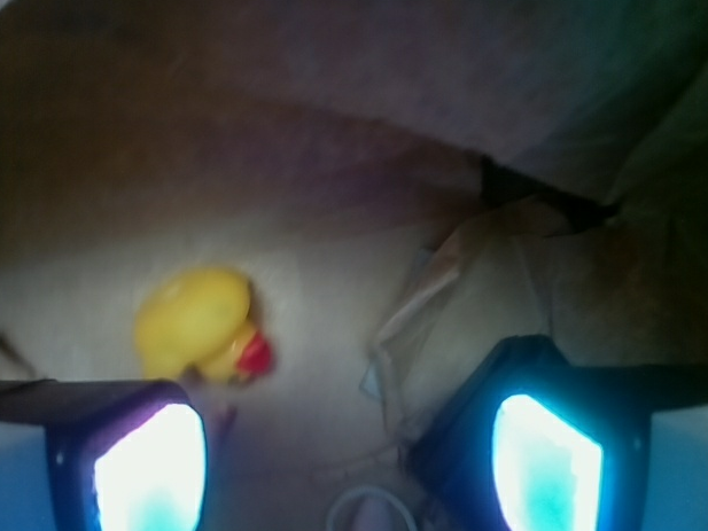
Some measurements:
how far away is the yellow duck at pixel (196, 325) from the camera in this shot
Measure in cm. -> 9 cm
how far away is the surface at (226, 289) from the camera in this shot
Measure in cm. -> 10 cm
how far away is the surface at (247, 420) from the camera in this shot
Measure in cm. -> 11 cm
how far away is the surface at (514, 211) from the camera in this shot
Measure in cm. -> 11 cm
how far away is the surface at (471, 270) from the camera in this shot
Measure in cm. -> 11 cm
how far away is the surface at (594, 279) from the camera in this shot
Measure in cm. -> 11 cm
